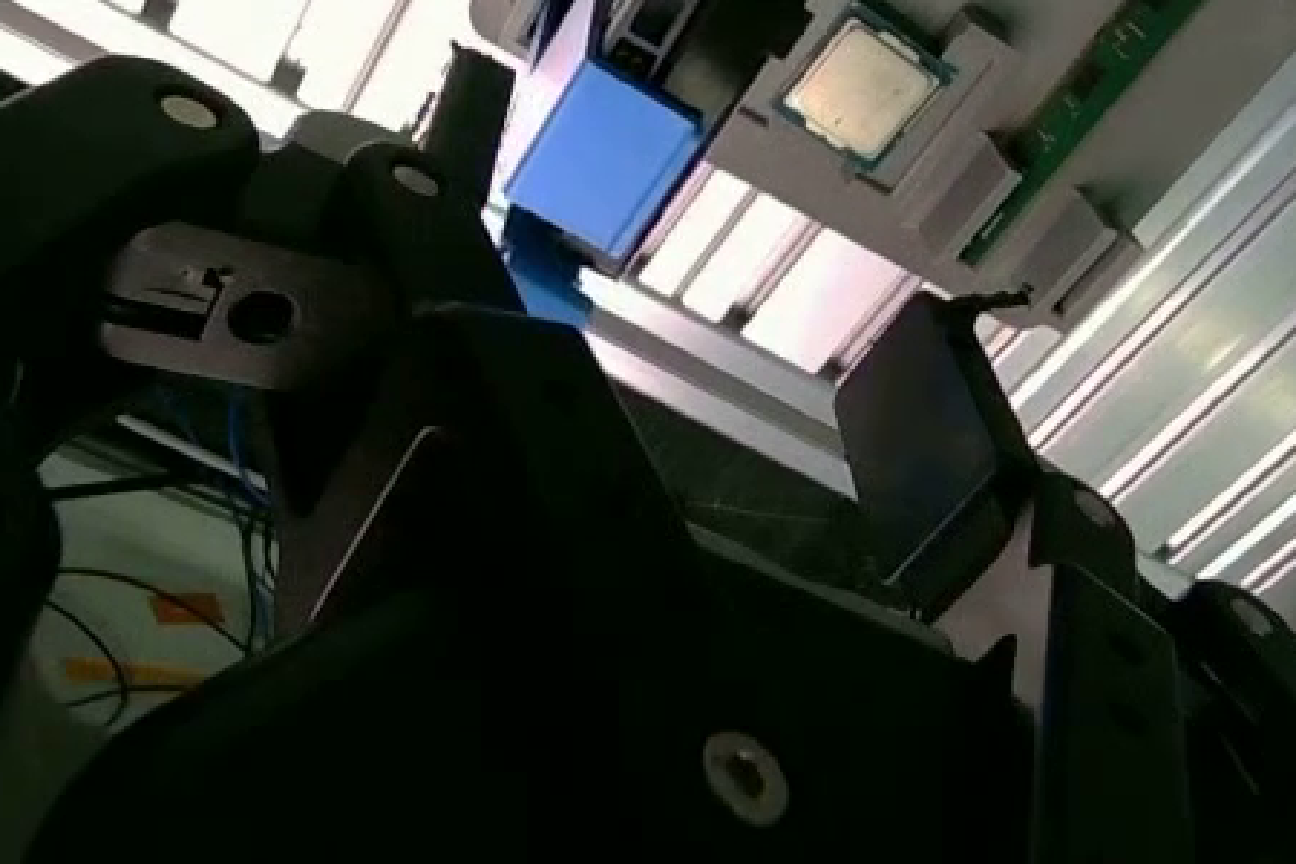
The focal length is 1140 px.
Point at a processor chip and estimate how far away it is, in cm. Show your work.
Position in the image: (865, 87)
Edges: (821, 137), (901, 46)
Apparent span = sqrt((901 - 821)**2 + (137 - 46)**2) = 121 px
Actual span ~ 3.2 cm
Distance = focal length * actual span / apparent span = 1140 * 3.2 / 121 = 30.1 cm
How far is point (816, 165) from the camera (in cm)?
33.5
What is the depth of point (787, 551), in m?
1.492
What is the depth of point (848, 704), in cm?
8.2
